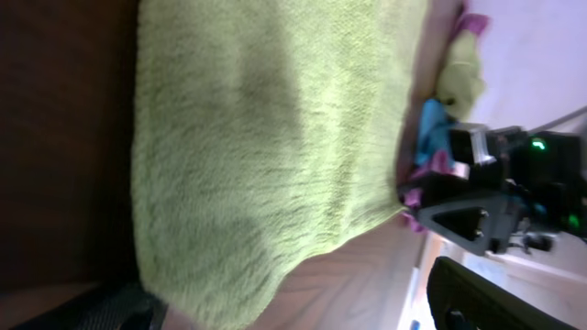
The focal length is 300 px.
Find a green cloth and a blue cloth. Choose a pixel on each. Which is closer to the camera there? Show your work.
Green cloth: at (273, 78), depth ~ 12.4 cm
Blue cloth: at (435, 123), depth ~ 49.9 cm
Compare the depths: 12.4 < 49.9
Closer to the camera: green cloth
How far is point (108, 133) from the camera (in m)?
0.074
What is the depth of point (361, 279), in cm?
35.2
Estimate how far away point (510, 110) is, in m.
1.011
